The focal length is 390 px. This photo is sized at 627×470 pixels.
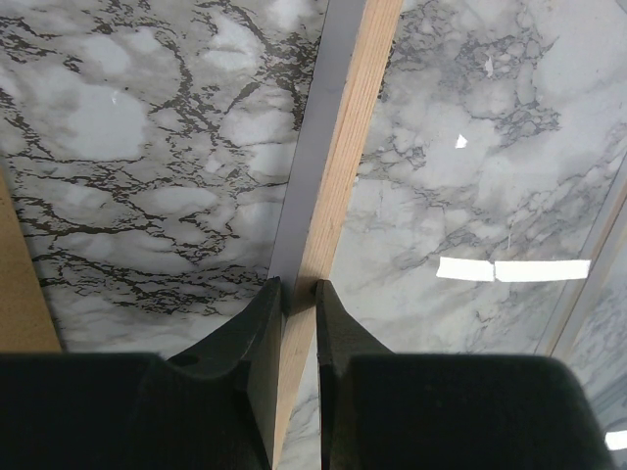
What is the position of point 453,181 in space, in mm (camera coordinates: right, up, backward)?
(72, 31, -204)

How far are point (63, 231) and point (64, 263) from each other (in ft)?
0.034

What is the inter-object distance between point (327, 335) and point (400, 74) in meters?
0.118

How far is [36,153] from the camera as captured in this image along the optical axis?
102 mm

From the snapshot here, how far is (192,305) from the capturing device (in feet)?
0.476

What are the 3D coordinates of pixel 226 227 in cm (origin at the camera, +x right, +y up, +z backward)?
(-3.3, 0.4, -14.1)

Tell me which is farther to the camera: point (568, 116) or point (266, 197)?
point (568, 116)

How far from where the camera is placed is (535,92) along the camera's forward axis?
21.5 centimetres

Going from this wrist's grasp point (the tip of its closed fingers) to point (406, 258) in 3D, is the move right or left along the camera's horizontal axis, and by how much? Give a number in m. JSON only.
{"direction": "right", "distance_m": 0.055}

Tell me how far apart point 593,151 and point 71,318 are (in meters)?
0.337

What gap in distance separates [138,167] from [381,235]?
0.373 feet

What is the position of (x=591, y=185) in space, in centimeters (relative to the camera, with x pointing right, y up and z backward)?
(21.8, 4.3, -30.1)

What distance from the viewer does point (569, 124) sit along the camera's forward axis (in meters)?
0.248

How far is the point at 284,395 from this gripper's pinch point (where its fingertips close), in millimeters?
49

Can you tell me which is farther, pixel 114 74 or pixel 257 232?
pixel 257 232

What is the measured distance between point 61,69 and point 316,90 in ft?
0.248

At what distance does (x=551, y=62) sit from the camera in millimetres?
212

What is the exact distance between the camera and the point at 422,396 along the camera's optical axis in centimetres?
3.1

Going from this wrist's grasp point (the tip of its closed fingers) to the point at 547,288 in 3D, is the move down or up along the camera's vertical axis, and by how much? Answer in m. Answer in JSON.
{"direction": "down", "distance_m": 0.023}

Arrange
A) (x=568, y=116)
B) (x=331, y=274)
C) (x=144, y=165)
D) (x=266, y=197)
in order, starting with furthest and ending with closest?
(x=568, y=116), (x=331, y=274), (x=266, y=197), (x=144, y=165)

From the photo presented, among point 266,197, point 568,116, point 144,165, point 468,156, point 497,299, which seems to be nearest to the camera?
point 144,165

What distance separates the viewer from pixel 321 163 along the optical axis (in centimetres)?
13.0

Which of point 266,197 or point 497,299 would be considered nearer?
point 266,197

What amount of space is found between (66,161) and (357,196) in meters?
0.109

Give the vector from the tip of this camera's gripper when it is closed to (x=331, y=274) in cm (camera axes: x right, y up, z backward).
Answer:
(1.4, 0.3, -3.0)

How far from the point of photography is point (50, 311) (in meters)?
0.118

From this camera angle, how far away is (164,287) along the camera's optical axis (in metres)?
0.136
